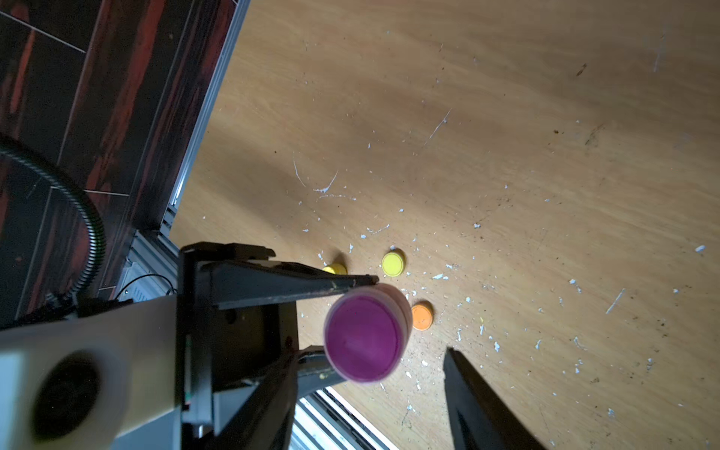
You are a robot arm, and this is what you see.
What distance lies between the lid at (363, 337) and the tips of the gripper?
I estimate 1.1 cm.

